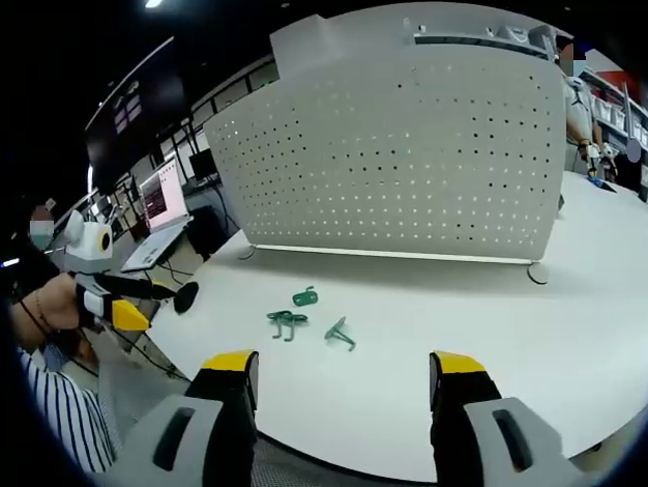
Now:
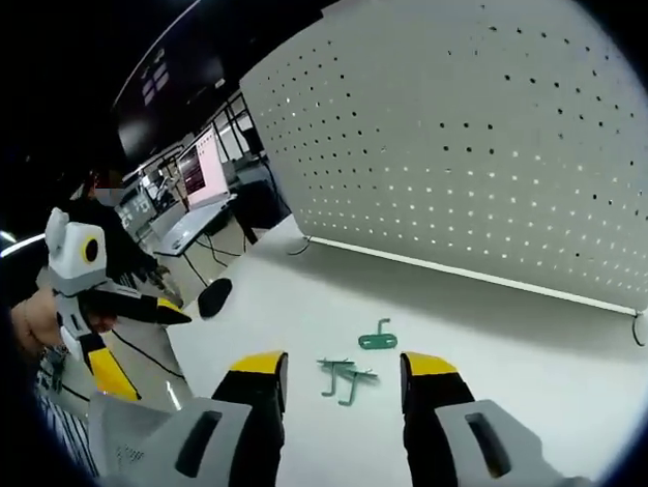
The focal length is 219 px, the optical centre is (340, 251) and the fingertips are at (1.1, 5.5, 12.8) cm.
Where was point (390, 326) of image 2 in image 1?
[317, 290]
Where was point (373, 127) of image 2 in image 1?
[313, 156]
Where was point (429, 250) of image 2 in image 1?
[357, 240]
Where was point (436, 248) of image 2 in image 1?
[362, 238]
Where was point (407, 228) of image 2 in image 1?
[340, 227]
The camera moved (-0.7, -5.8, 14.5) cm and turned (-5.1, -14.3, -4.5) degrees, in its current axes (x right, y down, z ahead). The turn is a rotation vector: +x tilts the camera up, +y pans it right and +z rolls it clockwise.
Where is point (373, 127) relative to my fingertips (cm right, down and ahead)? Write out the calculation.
Same point in image 1: (313, 156)
Lens distortion: too large to triangulate
Depth by eye: about 22.6 cm
Right of the camera: about 3.9 cm
Down from the camera: about -14.5 cm
From the fingertips = (right, down, depth) - fingertips = (3.9, -14.5, 22.6) - (1.1, 5.5, 12.8) = (2.8, -20.0, 9.8) cm
Between the fingers? no
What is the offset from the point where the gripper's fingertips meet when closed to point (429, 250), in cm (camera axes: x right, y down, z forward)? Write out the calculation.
Same point in image 1: (357, 240)
Lens distortion: too large to triangulate
Depth by eye: about 29.4 cm
Right of the camera: about 12.6 cm
Down from the camera: about -0.2 cm
From the fingertips = (right, down, depth) - fingertips = (12.6, -0.2, 29.4) - (1.1, 5.5, 12.8) = (11.5, -5.7, 16.6) cm
Between the fingers? no
